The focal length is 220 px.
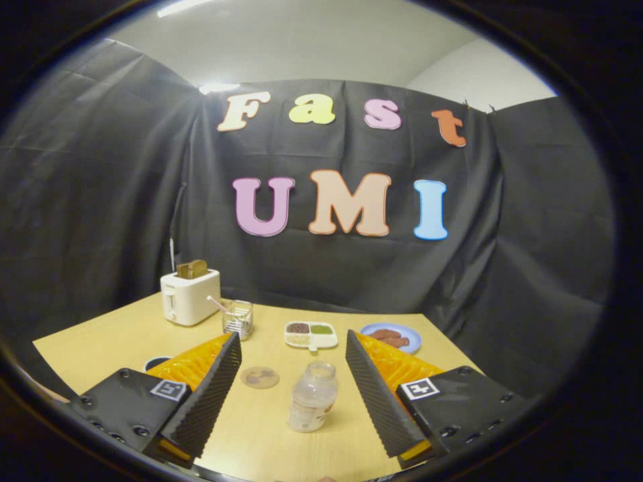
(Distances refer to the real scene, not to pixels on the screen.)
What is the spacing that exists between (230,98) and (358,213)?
1195 millimetres

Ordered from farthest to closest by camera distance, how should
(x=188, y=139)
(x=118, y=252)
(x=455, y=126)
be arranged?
1. (x=188, y=139)
2. (x=455, y=126)
3. (x=118, y=252)

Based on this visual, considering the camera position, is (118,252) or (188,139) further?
(188,139)

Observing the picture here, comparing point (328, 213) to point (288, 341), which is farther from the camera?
point (328, 213)

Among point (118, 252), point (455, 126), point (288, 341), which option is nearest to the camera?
point (288, 341)

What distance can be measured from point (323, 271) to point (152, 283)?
0.861 m

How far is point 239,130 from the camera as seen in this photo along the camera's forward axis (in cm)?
102.8

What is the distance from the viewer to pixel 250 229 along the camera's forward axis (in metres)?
0.993

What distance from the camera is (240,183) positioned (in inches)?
39.75

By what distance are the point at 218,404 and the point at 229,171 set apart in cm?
116.7

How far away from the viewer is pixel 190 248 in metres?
1.010

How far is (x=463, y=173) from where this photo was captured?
839mm

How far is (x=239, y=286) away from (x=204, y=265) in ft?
1.182

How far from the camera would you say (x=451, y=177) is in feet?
2.799

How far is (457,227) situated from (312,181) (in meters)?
0.675

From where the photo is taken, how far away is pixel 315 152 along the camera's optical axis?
3.140 feet

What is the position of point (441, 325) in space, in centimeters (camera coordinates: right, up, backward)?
(53.0, -41.0, -78.7)

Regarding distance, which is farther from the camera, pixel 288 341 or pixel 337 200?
pixel 337 200

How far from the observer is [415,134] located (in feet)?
2.957

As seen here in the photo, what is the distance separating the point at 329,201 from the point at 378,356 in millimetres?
869

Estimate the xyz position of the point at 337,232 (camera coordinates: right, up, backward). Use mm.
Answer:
(69, 41, -921)

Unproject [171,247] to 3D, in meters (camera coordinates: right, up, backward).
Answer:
(-0.806, -0.032, -0.987)

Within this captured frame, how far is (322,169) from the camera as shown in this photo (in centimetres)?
94.5
